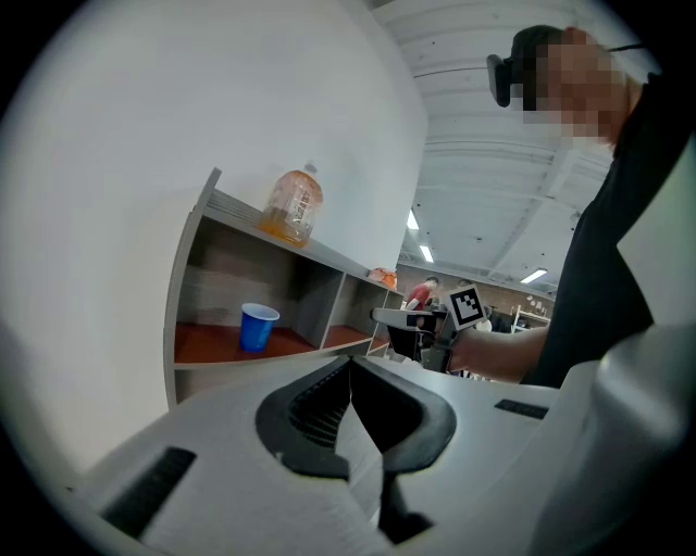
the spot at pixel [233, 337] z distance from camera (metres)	0.28
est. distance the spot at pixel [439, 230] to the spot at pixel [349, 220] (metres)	3.34
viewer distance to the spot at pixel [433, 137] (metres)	1.29
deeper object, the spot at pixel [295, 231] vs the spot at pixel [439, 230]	spot at pixel [439, 230]
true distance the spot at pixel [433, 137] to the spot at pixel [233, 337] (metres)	2.18
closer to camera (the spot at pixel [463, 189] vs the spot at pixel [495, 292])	spot at pixel [463, 189]
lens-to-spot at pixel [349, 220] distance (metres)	0.57
